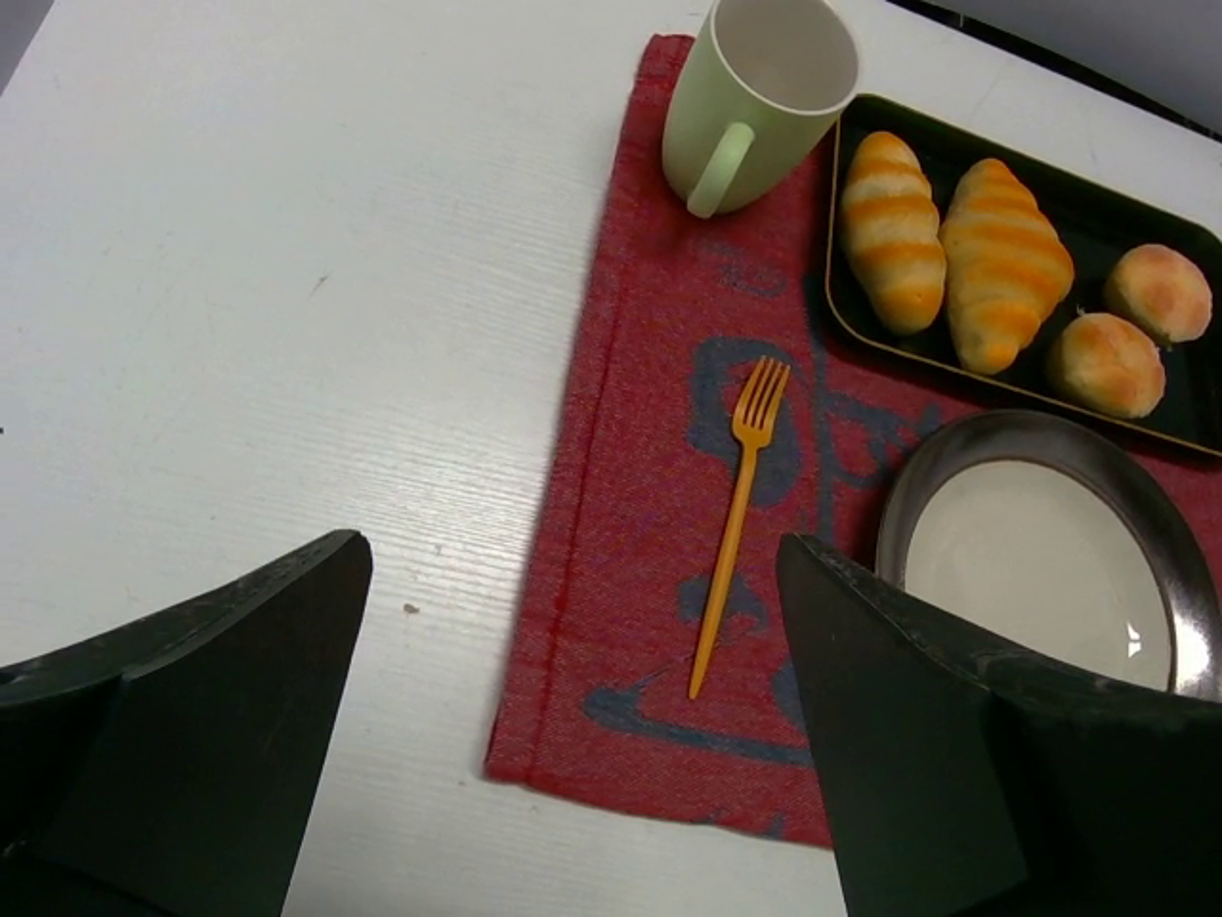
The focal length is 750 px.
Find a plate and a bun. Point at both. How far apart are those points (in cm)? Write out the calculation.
Plate: at (1024, 526), depth: about 42.0 cm
Bun: at (1104, 367), depth: about 43.1 cm
Gap in the image plane: about 10.5 cm
Depth gap = 43.1 - 42.0 = 1.1 cm
Straight-line distance = sqrt(gap in the image plane^2 + depth gap^2) = sqrt(10.5^2 + 1.1^2) = 10.6 cm
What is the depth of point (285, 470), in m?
0.34
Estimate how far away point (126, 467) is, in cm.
32.4
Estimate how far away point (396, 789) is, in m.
0.32
